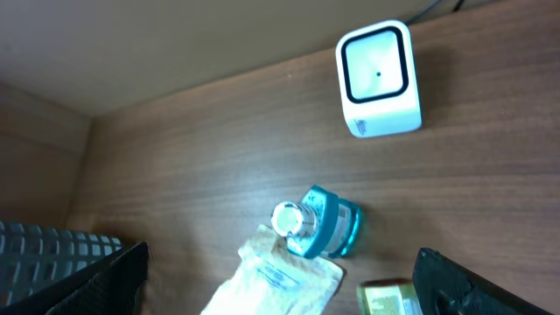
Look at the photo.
<question>Tell me the x, y, z offset in inches from the gripper's fingertips to the bottle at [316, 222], along camera axes x right, y down, z forward.</question>
<answer>[1.4, 1.0, 6.4]</answer>
<question>To reach the white pouch, what x, y, z offset in inches should be added to the fingertip position? Axes are the camera's: x right, y down, z forward.</question>
<answer>[0.3, 5.3, 11.1]</answer>
